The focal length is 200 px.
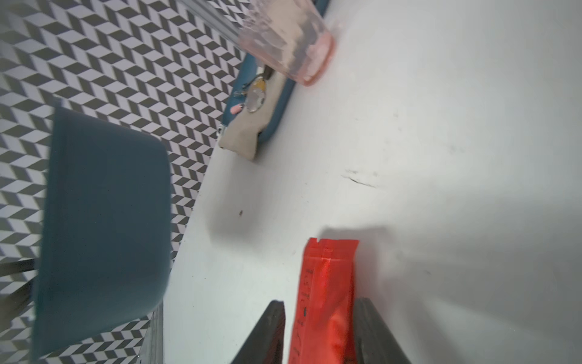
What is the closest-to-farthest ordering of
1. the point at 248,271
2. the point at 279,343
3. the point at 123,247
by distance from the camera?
the point at 279,343, the point at 123,247, the point at 248,271

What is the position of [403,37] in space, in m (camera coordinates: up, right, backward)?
(0.103, 0.076, -0.150)

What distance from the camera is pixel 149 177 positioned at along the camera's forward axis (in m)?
0.15

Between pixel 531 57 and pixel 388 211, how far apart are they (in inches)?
3.54

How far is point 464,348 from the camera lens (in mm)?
81

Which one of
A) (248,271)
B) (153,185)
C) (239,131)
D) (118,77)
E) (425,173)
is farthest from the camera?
(118,77)

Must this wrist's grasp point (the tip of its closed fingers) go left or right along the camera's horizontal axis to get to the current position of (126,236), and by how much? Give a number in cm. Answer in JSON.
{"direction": "left", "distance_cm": 11.5}

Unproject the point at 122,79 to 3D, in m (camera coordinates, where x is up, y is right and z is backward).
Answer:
(0.230, -0.406, -0.463)

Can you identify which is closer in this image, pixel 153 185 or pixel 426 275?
pixel 426 275

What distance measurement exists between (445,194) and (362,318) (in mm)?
69

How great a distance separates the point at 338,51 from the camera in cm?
20.6

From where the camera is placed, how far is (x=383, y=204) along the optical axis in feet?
0.41

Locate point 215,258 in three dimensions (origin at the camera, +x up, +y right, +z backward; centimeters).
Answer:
(-9.8, -12.5, -30.0)

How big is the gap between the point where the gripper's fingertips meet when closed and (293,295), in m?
0.07

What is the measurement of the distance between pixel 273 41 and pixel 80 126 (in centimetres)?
15.3

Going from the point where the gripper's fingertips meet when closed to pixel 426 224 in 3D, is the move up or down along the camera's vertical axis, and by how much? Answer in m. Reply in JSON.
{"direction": "up", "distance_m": 0.034}

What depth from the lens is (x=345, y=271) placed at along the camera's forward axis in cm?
11.0

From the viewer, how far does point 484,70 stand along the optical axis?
4.07 inches

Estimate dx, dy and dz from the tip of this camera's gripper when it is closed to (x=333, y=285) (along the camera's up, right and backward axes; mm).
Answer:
(2, 17, -13)

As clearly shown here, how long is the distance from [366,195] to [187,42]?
60.7cm

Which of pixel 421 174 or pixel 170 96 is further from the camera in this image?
pixel 170 96

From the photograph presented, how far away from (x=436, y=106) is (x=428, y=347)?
11.4 cm

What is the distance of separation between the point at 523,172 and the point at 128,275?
0.21 meters

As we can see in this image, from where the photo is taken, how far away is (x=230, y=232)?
284mm

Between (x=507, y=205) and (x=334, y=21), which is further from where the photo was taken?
(x=334, y=21)

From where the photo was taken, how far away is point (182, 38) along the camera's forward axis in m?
0.50

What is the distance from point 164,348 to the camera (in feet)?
1.24
